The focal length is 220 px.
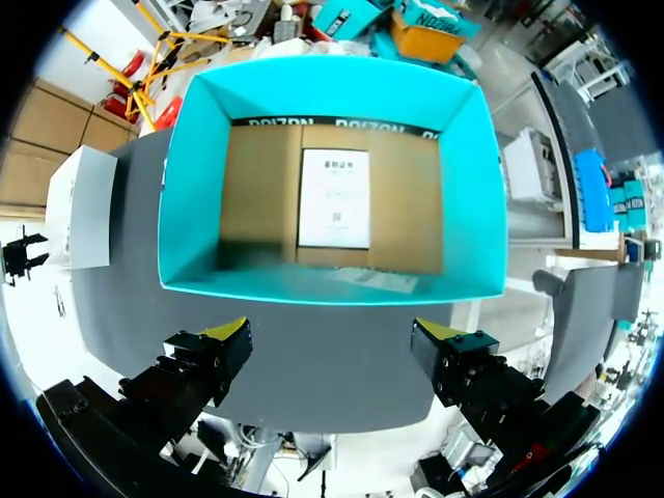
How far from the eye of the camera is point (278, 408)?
13.91 inches

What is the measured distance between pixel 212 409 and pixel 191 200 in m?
0.470

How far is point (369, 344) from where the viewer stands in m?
0.353

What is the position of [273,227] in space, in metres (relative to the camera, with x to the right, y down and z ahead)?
(-0.095, -0.029, 0.346)

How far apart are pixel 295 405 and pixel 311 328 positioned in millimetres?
187

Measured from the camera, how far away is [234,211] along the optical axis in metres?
0.345

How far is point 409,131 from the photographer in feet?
1.080

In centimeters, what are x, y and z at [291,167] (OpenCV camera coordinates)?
(-6.8, -13.0, 34.5)

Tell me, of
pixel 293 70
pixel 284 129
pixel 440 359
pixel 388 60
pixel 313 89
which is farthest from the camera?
pixel 284 129

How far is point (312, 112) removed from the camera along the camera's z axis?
30.6 cm

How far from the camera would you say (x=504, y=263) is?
0.195 metres

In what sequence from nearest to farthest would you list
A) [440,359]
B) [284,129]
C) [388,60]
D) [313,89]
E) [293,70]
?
1. [440,359]
2. [388,60]
3. [293,70]
4. [313,89]
5. [284,129]

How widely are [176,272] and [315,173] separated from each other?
256mm

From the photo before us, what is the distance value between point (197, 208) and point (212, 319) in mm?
210

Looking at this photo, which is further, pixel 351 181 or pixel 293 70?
pixel 351 181

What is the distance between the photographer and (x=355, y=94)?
261mm

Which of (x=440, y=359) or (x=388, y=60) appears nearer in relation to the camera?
(x=440, y=359)

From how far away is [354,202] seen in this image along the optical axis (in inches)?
13.62

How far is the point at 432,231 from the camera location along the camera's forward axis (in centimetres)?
34.2

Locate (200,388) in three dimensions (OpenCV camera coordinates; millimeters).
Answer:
(-46, 50, 54)

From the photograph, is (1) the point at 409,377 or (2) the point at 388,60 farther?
(1) the point at 409,377

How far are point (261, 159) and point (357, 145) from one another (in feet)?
0.542

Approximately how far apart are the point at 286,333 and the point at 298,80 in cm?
39.6
